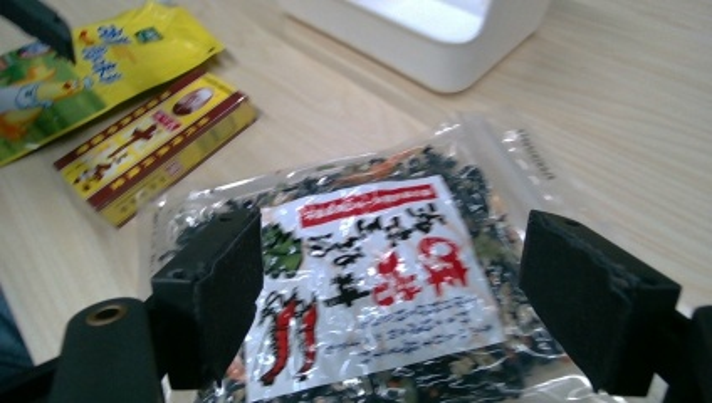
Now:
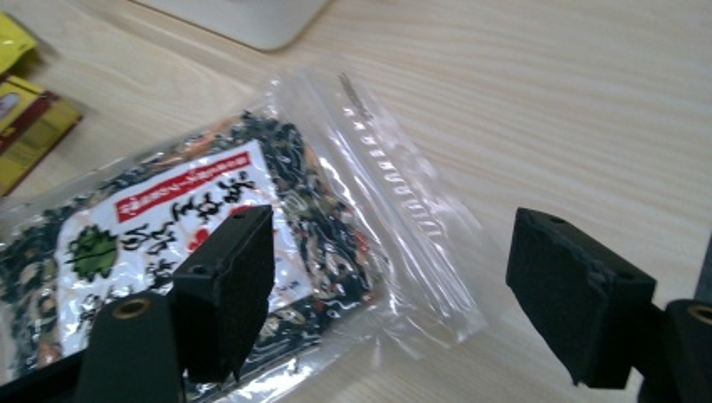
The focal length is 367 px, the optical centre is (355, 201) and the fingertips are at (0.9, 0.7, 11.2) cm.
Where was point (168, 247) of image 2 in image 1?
[355, 262]
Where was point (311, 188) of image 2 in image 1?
[500, 235]
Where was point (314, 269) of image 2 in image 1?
[507, 317]
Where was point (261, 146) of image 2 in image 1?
[444, 183]
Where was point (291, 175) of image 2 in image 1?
[478, 217]
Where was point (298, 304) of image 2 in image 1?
[491, 349]
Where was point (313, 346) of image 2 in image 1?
[513, 398]
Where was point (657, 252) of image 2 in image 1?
out of view
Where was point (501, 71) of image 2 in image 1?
[685, 156]
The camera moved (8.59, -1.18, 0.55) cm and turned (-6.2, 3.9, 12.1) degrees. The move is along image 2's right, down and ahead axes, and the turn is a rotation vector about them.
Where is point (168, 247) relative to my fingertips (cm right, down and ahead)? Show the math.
Same point in image 1: (355, 262)
Lens distortion: small
With the camera's turn undone = (355, 262) rotated by (6.2, -3.9, -12.1) degrees = (339, 223)
Parallax in x = 339 − 168 = 171 px
Pixels from centre = 339 − 355 = -16 px
Depth = (focal length × move right − pixels from centre × move ahead) / parallax = (367 × 8.59 − (-16) × 0.55) / 171 = (3152.53 − (-8.8)) / 171 = 3161.33 / 171 = 18.5 cm
Right of the camera = (x − centre x) × depth / focal length = (168 − 355) × 18.5 / 367 = -9.4 cm
Down from the camera = (y − centre y) × depth / focal length = (247 − 201) × 18.5 / 367 = 2.3 cm
From the fingertips = (right, down, depth) − fingertips = (-9.4, 2.3, 18.5) − (0.9, 0.7, 11.2) = (-10.3, 1.6, 7.3) cm
Between the fingers? no
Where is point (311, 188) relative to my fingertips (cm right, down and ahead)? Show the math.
Same point in image 1: (500, 235)
Lens distortion: small
With the camera's turn undone = (500, 235) rotated by (6.2, -3.9, -12.1) degrees = (472, 167)
Parallax in x = 472 − 311 = 161 px
Pixels from centre = 472 − 355 = 117 px
Depth = (focal length × move right − pixels from centre × move ahead) / parallax = (367 × 8.59 − 117 × 0.55) / 161 = (3152.53 − 64.35) / 161 = 3088.18 / 161 = 19.2 cm
Right of the camera = (x − centre x) × depth / focal length = (311 − 355) × 19.2 / 367 = -2.3 cm
Down from the camera = (y − centre y) × depth / focal length = (188 − 201) × 19.2 / 367 = -0.7 cm
From the fingertips = (right, down, depth) − fingertips = (-2.3, -0.7, 19.2) − (0.9, 0.7, 11.2) = (-3.2, -1.4, 8.0) cm
Between the fingers? no
